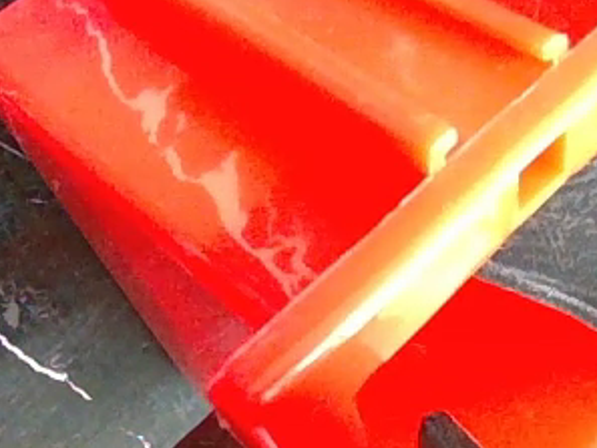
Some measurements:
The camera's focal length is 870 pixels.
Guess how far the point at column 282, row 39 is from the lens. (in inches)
4.0 in

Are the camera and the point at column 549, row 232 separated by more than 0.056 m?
yes

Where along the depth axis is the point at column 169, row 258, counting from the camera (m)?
0.102 m

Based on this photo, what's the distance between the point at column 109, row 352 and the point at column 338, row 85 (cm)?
9.6 cm

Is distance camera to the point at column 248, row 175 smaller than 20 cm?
yes

